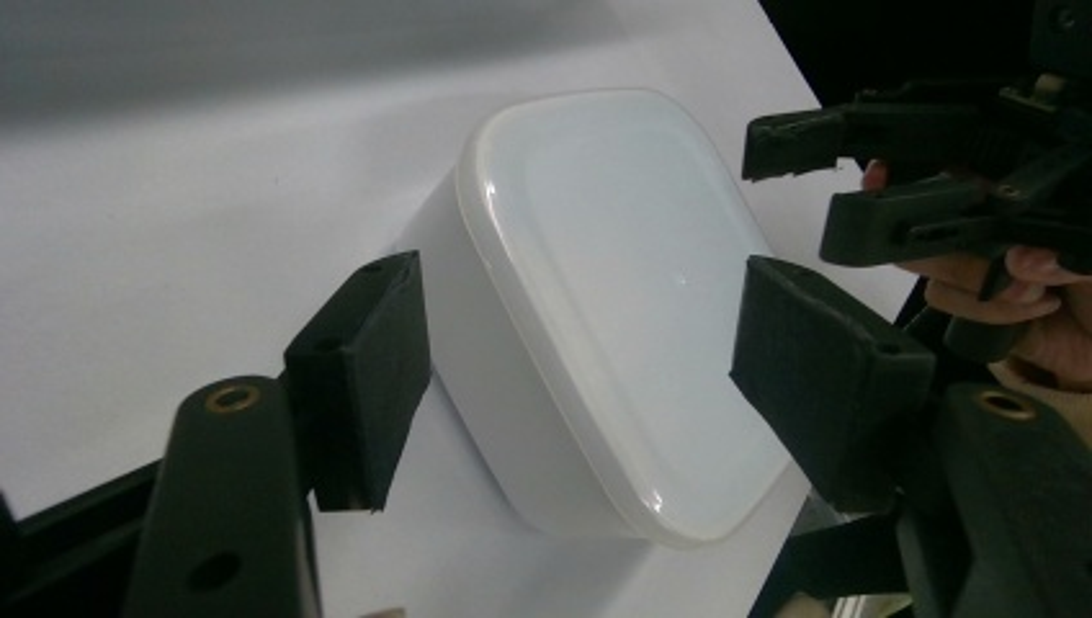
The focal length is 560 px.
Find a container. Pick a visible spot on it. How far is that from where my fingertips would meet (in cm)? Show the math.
Where the fingertips would meet: at (570, 285), depth ~ 10.8 cm
Container: at (606, 258), depth ~ 14.6 cm
Forward = object depth - fingertip depth = 14.6 - 10.8 = 3.8 cm
Right of the fingertips ~ 1.1 cm
Down from the fingertips ~ -0.9 cm
Total distance = sqrt(forward**2 + right**2 + down**2) = sqrt(3.8**2 + 1.1**2 + (-0.9)**2) = 4.1 cm
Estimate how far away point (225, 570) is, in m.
0.05
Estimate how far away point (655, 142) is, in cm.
17.8
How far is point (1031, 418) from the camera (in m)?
0.06
